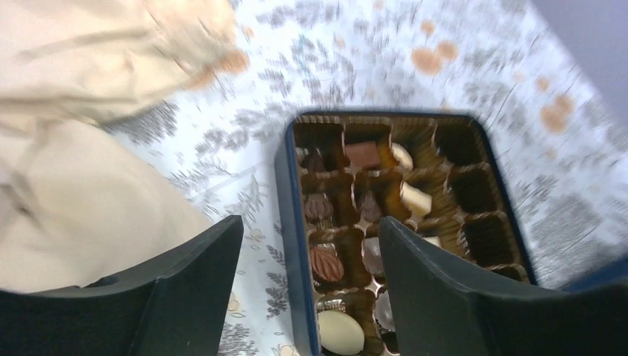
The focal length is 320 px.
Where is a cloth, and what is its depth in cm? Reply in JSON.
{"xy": [97, 55], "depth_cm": 23.9}
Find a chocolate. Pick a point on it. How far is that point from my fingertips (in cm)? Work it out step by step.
Where the fingertips would meet: at (310, 221), depth ≈ 14.9 cm
Chocolate: at (328, 268), depth ≈ 23.6 cm
Ahead = object depth - fingertip depth = 23.6 - 14.9 = 8.7 cm
Right of the fingertips ≈ 1.2 cm
Down from the fingertips ≈ 4.6 cm
Distance = sqrt(ahead^2 + right^2 + down^2) = sqrt(8.7^2 + 1.2^2 + 4.6^2) = 9.9 cm
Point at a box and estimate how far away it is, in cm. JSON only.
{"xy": [352, 185], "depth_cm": 23.9}
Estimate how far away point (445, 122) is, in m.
0.279
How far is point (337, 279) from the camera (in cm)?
23.3
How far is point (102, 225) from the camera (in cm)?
19.7
